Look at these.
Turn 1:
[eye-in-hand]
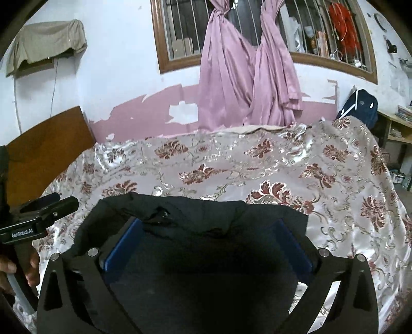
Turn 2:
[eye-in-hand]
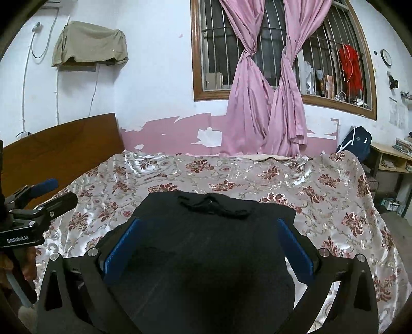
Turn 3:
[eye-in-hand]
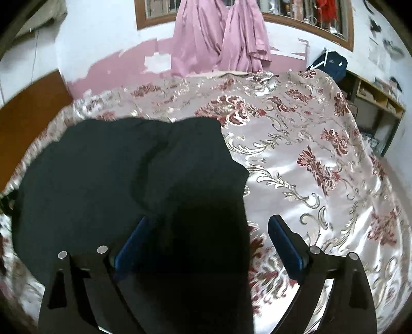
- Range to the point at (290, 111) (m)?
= 0.559
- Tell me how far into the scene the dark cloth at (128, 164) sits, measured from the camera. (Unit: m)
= 0.174
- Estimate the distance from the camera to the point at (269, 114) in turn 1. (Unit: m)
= 0.890
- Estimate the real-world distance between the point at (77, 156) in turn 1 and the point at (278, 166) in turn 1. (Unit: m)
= 1.463
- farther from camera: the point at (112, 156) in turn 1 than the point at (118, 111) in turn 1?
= No.
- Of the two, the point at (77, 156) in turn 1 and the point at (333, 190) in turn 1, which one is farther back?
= point at (77, 156) in turn 1
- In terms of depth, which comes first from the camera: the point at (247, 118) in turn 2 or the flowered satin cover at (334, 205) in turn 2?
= flowered satin cover at (334, 205) in turn 2
